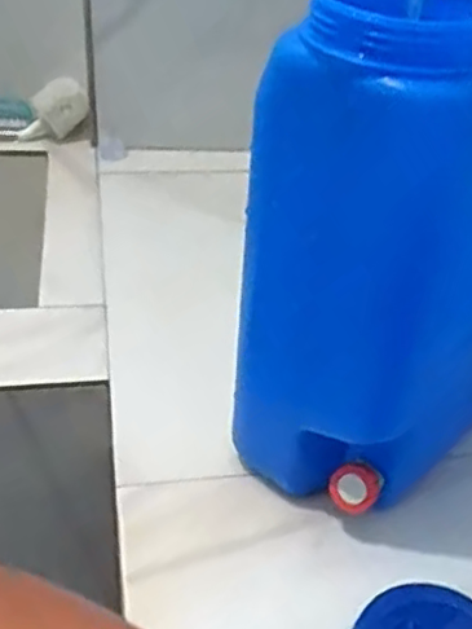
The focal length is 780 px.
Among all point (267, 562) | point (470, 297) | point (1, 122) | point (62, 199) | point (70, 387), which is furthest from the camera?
point (1, 122)

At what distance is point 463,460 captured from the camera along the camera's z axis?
0.746 meters

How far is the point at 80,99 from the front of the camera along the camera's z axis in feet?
4.014

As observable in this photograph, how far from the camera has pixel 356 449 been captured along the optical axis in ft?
2.055

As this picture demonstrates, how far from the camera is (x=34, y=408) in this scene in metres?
0.812

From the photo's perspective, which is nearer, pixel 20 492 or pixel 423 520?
pixel 423 520

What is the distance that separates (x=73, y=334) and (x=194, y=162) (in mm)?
452

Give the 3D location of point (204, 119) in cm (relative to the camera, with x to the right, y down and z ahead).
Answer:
(-5.2, -32.7, 132.5)

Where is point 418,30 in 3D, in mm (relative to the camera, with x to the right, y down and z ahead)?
(109, -169, 465)

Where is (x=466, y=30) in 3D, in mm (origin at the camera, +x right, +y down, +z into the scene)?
(139, -171, 470)

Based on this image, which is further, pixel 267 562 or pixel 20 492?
pixel 20 492

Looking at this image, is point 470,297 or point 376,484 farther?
point 376,484

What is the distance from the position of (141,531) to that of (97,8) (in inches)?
30.91

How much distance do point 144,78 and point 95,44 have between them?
3.91 inches

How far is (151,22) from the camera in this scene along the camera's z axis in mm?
1183

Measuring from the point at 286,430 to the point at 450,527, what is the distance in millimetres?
178

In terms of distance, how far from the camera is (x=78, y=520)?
869 millimetres

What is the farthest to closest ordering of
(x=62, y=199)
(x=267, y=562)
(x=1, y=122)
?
1. (x=1, y=122)
2. (x=62, y=199)
3. (x=267, y=562)

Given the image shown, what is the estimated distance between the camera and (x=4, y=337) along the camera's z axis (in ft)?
2.798

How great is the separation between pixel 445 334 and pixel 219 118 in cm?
85.2

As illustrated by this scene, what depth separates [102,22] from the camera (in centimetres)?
115.3

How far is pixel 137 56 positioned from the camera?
121.2cm
